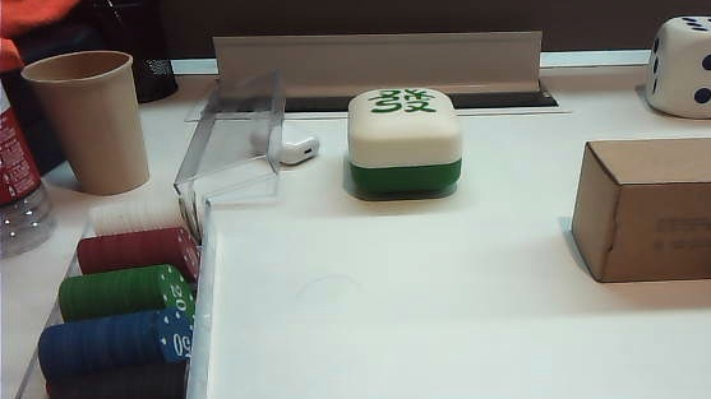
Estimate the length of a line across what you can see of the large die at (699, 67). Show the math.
Physical size ≈ 10.1 cm
Endpoints: (696, 118), (704, 16)
Size in pixels = √((704 − 696)² + (118 − 16)²) = 102 px
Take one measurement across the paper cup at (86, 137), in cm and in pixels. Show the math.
Physical size ≈ 10.7 cm
Endpoints: (75, 54), (95, 194)
Size in pixels = √((95 − 75)² + (194 − 54)²) = 141 px
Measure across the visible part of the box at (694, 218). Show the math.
Physical size ≈ 8.8 cm
Endpoints: (692, 139), (696, 278)
Size in pixels = √((696 − 692)² + (278 − 139)²) = 139 px
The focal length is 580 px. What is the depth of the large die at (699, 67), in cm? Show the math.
Distance from the camera = focal length × physical size ÷ size in pixels = 580 × 10.1 ÷ 102 = 57.4 cm
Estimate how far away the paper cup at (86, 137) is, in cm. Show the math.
Distance from the camera = focal length × physical size ÷ size in pixels = 580 × 10.7 ÷ 141 = 44.0 cm
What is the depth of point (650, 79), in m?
0.598
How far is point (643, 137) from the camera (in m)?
0.543
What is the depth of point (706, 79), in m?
0.555
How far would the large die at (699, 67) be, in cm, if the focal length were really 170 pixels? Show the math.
Distance from the camera = focal length × physical size ÷ size in pixels = 170 × 10.1 ÷ 102 = 16.8 cm
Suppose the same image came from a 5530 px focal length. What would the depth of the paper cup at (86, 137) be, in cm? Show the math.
Distance from the camera = focal length × physical size ÷ size in pixels = 5530 × 10.7 ÷ 141 = 419.7 cm
